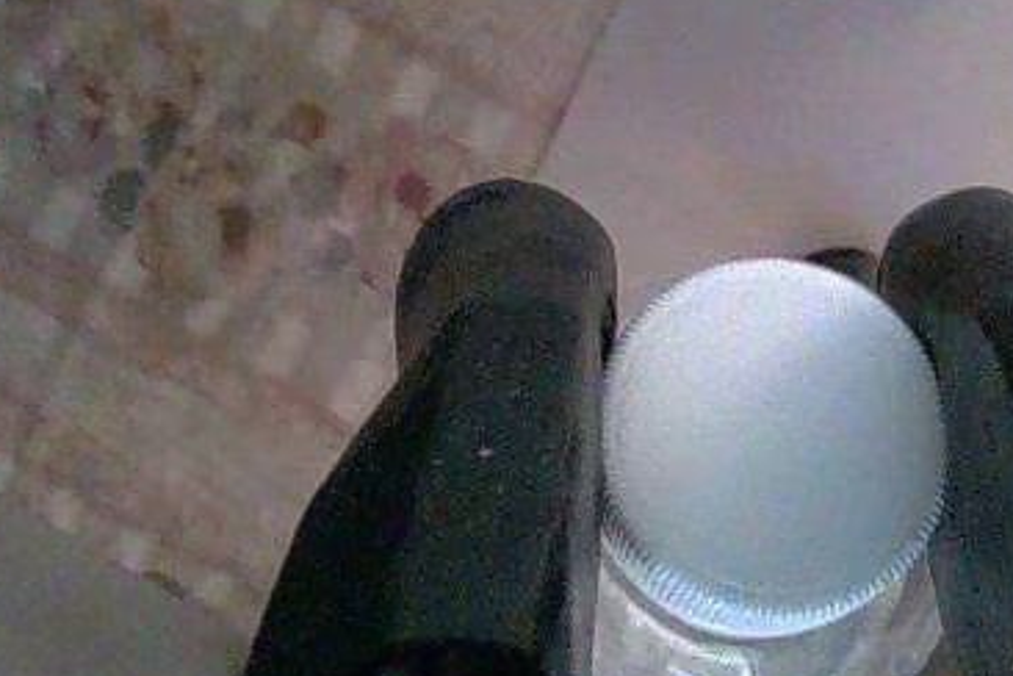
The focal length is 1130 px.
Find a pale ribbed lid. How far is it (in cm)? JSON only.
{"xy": [770, 411], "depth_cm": 8.2}
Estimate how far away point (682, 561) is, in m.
0.08
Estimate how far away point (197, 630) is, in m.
0.70
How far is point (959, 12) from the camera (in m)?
0.61
